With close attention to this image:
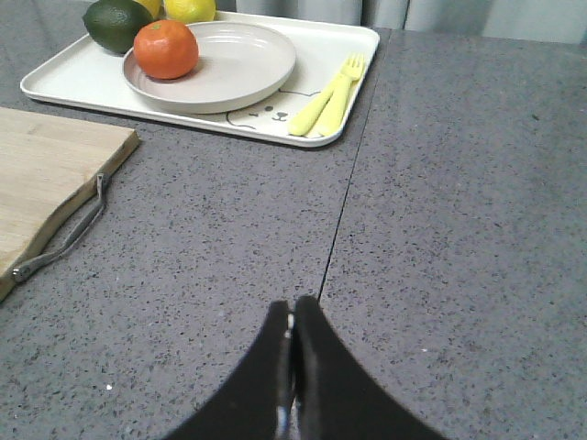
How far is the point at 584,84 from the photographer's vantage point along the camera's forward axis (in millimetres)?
525

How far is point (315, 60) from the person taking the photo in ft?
1.879

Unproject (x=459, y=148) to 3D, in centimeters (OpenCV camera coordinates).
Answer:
(16.6, -6.0, 44.6)

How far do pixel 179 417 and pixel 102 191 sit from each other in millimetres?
217

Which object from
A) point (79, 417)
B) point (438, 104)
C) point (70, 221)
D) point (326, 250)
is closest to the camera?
point (79, 417)

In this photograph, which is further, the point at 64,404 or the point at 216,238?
the point at 216,238

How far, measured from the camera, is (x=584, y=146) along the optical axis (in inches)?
17.46

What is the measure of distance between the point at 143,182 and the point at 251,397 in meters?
0.372

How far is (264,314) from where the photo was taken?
0.315 metres

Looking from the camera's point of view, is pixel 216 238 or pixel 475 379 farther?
pixel 216 238

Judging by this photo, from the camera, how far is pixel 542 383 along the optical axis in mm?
278

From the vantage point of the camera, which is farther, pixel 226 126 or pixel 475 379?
pixel 226 126

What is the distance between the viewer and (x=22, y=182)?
39.6 centimetres

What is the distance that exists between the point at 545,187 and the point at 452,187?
80mm

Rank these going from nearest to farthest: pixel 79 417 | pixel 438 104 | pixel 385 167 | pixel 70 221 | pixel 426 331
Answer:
pixel 79 417
pixel 426 331
pixel 70 221
pixel 385 167
pixel 438 104

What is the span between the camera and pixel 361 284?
33.2 cm

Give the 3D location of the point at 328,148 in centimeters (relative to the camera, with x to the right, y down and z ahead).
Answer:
(3.8, -6.0, 44.8)

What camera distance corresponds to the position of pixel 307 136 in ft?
1.497

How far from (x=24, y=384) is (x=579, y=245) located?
40.6 cm

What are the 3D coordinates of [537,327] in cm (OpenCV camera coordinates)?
(16.5, 7.9, 30.4)

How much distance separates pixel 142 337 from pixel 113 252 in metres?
0.084

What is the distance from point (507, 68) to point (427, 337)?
402 millimetres

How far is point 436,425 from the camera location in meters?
0.262
